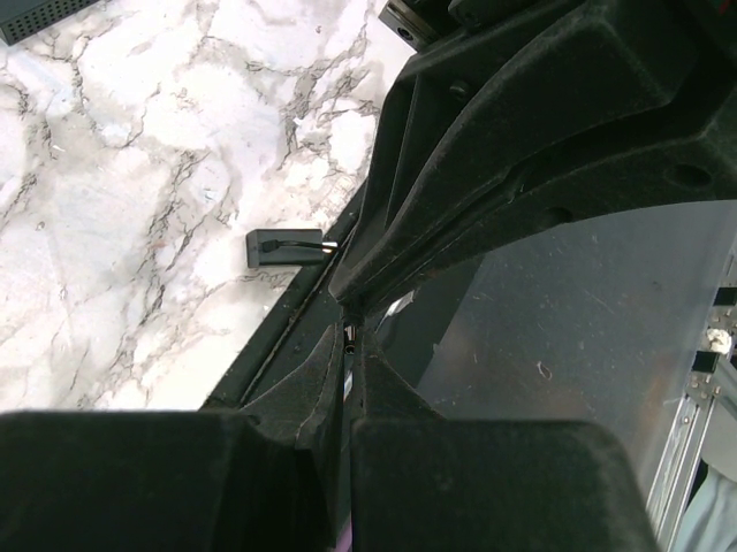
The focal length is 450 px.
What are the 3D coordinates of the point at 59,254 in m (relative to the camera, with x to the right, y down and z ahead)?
(-0.197, -0.017, 0.281)

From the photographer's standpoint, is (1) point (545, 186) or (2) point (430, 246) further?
(2) point (430, 246)

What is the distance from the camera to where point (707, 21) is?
2.77 inches

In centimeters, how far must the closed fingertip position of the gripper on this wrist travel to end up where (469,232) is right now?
5.2

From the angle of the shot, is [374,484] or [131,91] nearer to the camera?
[374,484]

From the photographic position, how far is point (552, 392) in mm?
485

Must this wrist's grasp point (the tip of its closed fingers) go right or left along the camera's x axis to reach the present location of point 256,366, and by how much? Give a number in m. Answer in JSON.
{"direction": "left", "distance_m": 0.081}

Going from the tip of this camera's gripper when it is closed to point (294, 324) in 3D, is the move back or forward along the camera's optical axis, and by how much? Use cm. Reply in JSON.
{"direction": "forward", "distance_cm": 20.7}

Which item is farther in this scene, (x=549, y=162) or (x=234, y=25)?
(x=234, y=25)

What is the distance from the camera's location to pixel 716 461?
63.8 centimetres

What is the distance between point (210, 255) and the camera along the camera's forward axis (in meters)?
0.325

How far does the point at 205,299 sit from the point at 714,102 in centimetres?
30.6

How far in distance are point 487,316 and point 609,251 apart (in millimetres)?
209

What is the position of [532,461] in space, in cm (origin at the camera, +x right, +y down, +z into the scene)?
(1.1, 1.2, 3.1)

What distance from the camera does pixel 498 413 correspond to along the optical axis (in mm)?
446

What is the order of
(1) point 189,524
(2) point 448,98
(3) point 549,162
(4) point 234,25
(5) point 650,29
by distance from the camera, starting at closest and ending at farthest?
(1) point 189,524, (5) point 650,29, (3) point 549,162, (2) point 448,98, (4) point 234,25

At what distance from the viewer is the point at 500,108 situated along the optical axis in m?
0.092

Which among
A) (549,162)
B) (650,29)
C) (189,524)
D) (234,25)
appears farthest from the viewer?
(234,25)

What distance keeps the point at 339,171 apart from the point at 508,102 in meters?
0.296

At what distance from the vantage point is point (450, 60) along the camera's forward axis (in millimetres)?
114

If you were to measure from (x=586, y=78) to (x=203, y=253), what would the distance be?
292 millimetres

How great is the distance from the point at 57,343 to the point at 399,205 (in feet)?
0.837

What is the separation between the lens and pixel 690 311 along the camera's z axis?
2.035ft

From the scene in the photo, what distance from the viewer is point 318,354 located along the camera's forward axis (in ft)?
0.378

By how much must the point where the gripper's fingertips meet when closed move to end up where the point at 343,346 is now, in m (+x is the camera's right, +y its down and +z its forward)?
(-0.001, -0.001, -0.024)

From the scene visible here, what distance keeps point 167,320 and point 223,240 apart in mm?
68

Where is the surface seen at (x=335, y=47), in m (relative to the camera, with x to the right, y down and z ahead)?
(-0.030, -0.198, 0.379)
